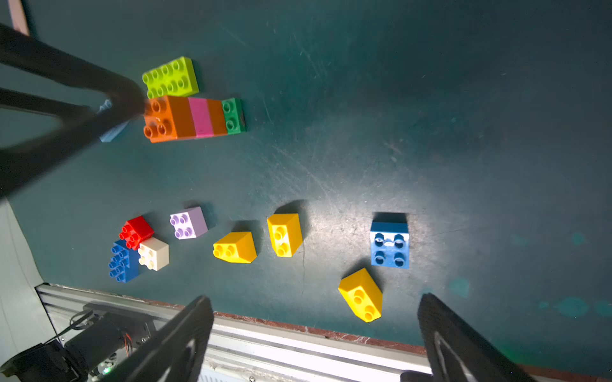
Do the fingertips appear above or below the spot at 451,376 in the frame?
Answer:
above
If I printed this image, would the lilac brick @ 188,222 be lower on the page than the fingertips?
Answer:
nope
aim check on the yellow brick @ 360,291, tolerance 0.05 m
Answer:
nope
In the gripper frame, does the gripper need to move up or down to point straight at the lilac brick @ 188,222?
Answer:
down
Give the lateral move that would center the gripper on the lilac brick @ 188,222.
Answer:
0.151 m to the left
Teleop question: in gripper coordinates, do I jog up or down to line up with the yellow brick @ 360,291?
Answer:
down
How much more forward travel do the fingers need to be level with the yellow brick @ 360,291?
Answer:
roughly 0.074 m
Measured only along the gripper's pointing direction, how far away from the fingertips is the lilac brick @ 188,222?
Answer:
roughly 0.154 m
